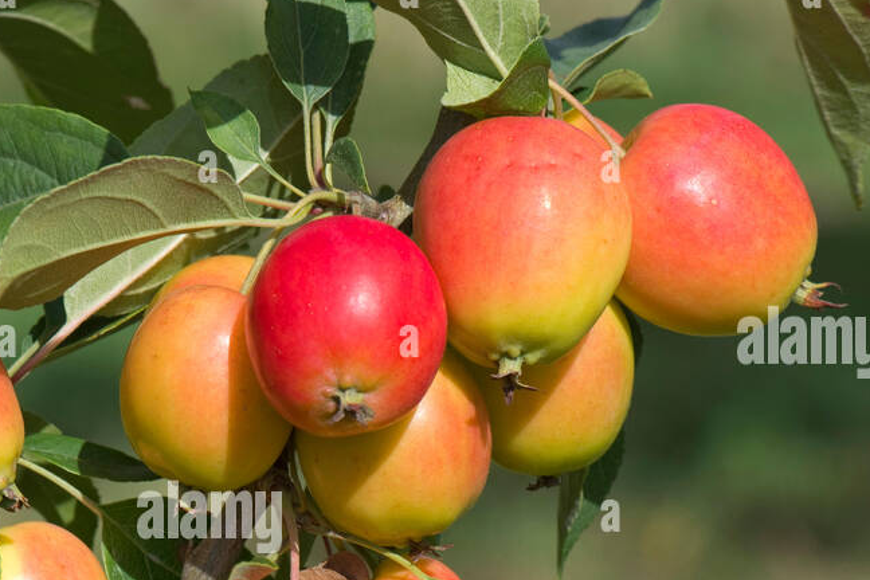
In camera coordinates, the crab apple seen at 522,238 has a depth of 0.376 meters.
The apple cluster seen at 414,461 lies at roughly 0.391 meters from the camera.
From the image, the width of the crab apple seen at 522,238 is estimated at 0.033 meters.
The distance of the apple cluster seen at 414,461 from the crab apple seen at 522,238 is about 0.040 meters.
